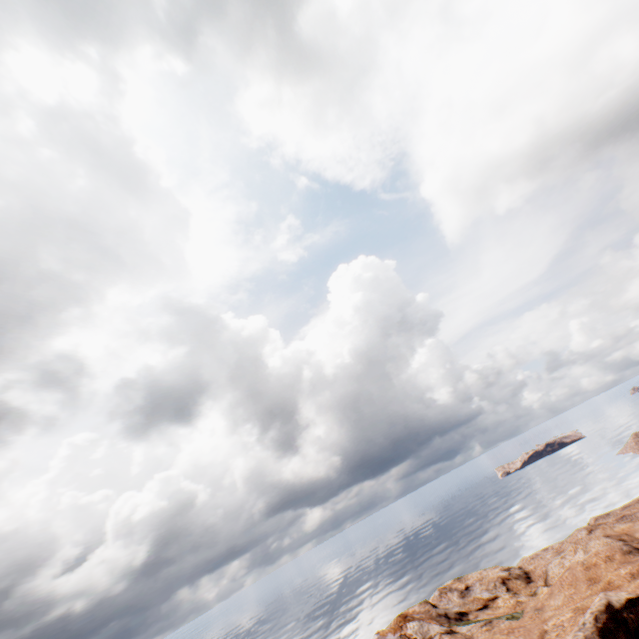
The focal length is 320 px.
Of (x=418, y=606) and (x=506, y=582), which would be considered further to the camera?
(x=506, y=582)

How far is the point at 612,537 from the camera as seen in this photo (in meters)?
32.8

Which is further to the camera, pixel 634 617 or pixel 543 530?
pixel 543 530

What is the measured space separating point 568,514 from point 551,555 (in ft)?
191

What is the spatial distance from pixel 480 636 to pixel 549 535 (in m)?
73.2

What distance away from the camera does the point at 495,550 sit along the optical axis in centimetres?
7969

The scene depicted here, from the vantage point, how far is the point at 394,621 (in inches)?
1042

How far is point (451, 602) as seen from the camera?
1224 inches

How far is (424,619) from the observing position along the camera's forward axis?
25.9 meters

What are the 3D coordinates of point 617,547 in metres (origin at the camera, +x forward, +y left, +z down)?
(29.30, -27.33, 20.92)

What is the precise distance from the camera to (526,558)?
42.0 metres

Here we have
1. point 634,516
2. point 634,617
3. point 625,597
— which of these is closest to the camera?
point 634,617

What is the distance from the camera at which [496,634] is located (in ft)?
64.8

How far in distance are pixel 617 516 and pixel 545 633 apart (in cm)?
3376

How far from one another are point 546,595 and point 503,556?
59100 mm

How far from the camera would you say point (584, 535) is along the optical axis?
117 ft

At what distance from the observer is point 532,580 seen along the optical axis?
34.0 m

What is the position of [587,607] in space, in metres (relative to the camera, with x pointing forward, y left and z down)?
(18.02, -15.12, 16.24)

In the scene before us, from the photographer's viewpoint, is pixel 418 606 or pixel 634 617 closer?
pixel 634 617

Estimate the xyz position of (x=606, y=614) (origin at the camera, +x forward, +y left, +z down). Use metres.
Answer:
(13.70, -12.31, 12.65)

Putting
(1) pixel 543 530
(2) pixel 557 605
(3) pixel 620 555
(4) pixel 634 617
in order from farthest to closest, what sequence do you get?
(1) pixel 543 530, (3) pixel 620 555, (2) pixel 557 605, (4) pixel 634 617

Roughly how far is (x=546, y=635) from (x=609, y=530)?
26.6 meters

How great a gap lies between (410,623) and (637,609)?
14012mm
